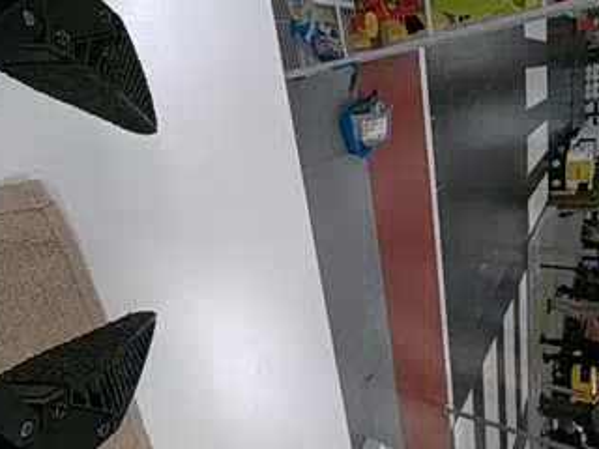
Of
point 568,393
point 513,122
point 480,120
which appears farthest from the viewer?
point 568,393

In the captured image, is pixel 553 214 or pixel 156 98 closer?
pixel 156 98

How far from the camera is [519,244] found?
5.486 meters

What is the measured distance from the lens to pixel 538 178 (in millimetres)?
6617

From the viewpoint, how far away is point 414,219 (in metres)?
2.658

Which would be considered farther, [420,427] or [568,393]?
[568,393]

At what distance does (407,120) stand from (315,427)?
7.589 ft

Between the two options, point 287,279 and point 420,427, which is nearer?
point 287,279

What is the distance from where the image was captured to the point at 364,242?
84.53 inches

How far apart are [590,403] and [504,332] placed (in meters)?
2.955

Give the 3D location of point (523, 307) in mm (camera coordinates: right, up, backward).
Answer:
(3205, -1196, -5692)

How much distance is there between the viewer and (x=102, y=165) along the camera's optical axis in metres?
0.281

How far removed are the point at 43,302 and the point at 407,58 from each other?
8.544ft

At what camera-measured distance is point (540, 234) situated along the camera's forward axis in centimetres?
641.1

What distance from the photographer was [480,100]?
3804 mm

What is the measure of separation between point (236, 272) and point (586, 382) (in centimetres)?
918.6

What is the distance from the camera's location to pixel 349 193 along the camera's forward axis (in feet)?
6.584

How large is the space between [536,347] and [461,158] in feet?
15.865

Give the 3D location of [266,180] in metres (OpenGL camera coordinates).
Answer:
(-0.032, 0.043, -0.402)

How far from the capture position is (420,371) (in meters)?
2.833

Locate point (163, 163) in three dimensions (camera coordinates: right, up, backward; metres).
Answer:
(-0.105, 0.047, -0.317)

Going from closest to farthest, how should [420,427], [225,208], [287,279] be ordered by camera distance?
[225,208], [287,279], [420,427]

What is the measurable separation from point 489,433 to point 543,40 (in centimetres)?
606.5
